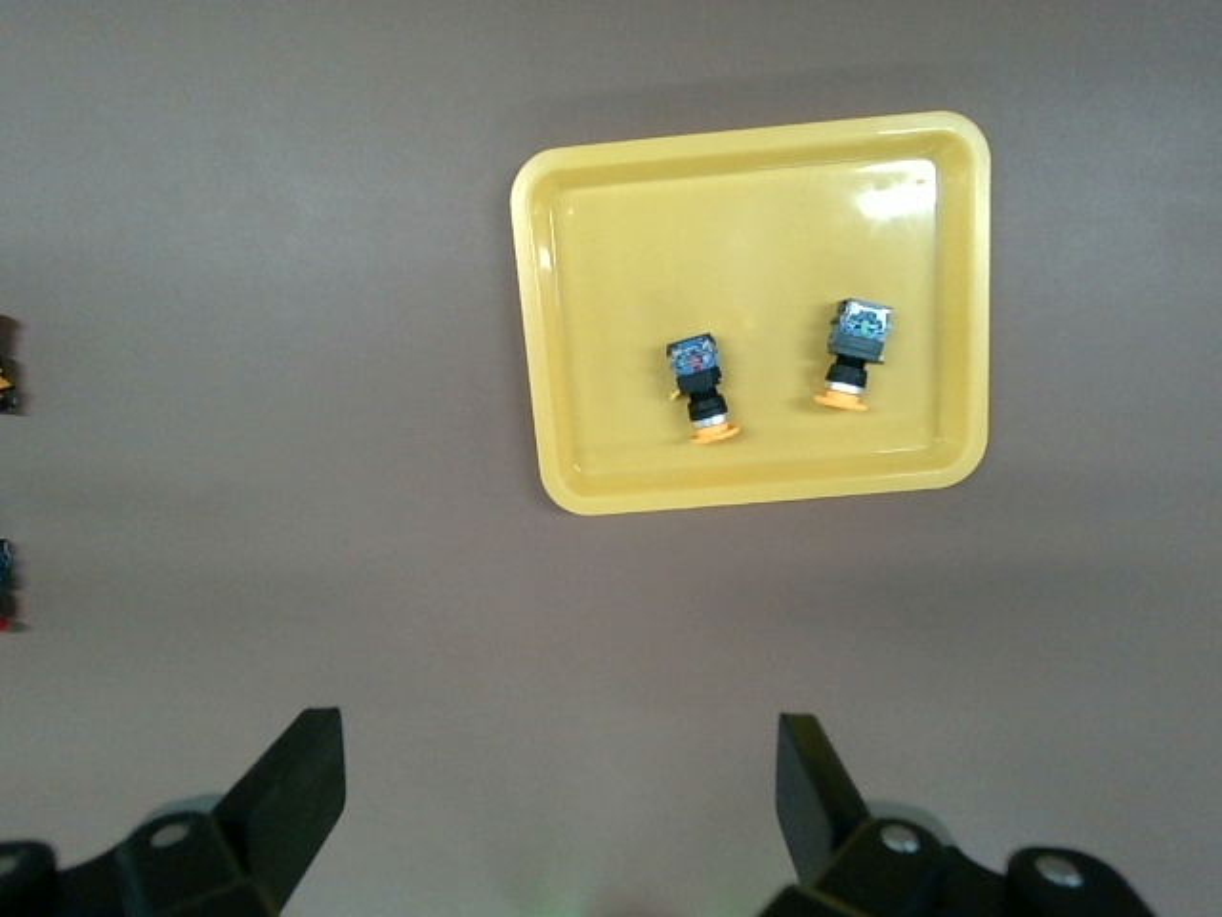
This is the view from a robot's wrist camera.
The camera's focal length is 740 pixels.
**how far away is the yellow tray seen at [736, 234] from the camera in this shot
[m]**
~0.545 m

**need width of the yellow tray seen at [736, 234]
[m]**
~0.335 m

